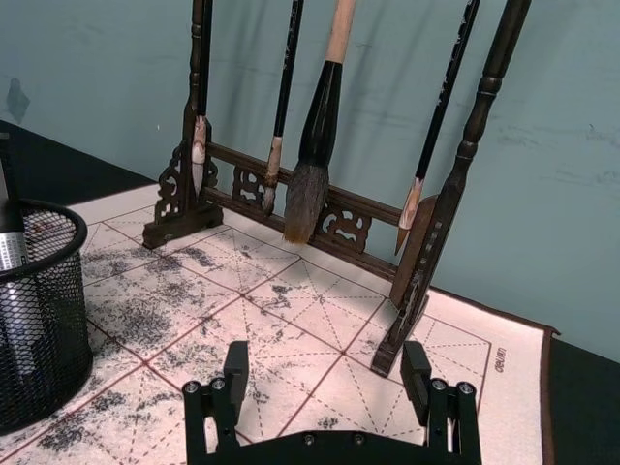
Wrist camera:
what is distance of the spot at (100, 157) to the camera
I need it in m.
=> around 0.585 m
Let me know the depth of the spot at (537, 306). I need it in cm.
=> around 36.4 cm
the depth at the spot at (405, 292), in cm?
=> around 29.5 cm
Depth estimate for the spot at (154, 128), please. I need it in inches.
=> around 20.6 in
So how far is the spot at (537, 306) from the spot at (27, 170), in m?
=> around 0.623 m
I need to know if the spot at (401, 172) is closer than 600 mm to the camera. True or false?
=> true
